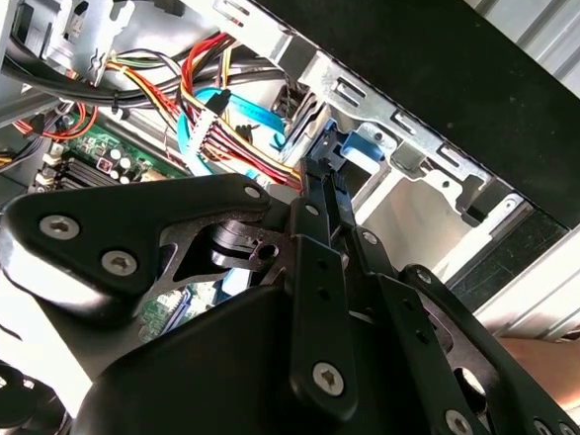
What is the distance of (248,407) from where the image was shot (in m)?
0.06

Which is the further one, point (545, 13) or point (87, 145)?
point (87, 145)

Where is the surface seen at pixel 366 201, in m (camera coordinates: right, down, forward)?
(0.034, -0.007, 0.174)

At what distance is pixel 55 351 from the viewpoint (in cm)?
6.7

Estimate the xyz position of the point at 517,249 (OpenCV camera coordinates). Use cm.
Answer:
(9.3, 1.3, 15.7)

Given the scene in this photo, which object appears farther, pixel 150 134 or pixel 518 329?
pixel 518 329

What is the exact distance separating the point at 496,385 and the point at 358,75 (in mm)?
99

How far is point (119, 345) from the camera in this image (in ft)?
0.23

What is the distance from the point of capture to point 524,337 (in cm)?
41.1

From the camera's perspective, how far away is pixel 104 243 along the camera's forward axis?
0.07m

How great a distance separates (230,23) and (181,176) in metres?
0.21

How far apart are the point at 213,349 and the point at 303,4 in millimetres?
104

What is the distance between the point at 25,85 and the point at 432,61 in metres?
0.25

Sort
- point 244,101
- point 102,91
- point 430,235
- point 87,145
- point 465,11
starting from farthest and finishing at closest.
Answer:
point 87,145 > point 102,91 > point 430,235 > point 244,101 > point 465,11

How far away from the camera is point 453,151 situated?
14.5 centimetres

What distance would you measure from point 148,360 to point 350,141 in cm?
11.5

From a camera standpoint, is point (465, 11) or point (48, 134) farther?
point (48, 134)

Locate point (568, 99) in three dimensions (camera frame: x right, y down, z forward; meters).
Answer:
(0.094, -0.040, 0.129)

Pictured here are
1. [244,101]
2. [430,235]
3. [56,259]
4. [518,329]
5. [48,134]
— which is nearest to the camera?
[56,259]

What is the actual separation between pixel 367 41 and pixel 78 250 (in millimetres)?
103

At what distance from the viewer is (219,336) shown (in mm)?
72

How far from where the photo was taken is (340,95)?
0.14 metres

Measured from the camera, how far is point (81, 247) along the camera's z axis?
6.9 cm
